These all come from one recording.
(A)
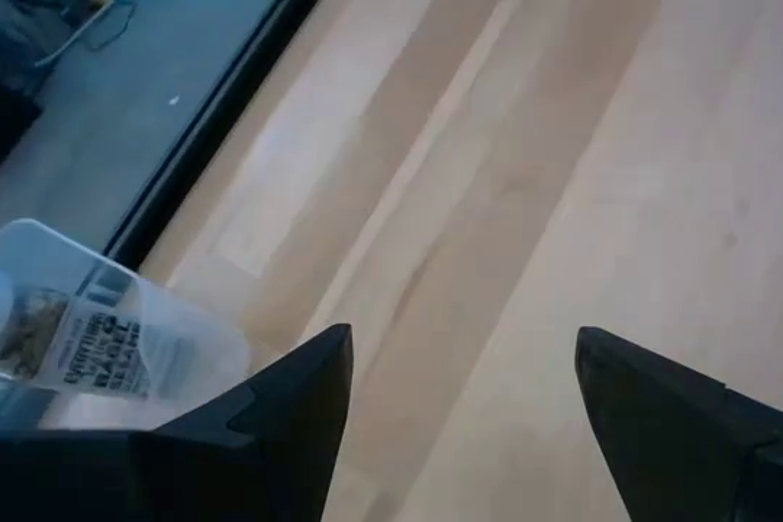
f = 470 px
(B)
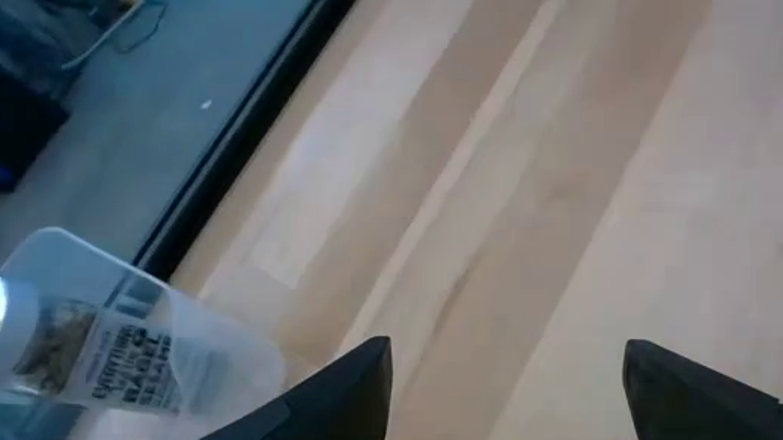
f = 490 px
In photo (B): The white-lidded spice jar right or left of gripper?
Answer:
left
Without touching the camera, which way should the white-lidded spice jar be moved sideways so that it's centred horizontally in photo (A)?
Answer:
right
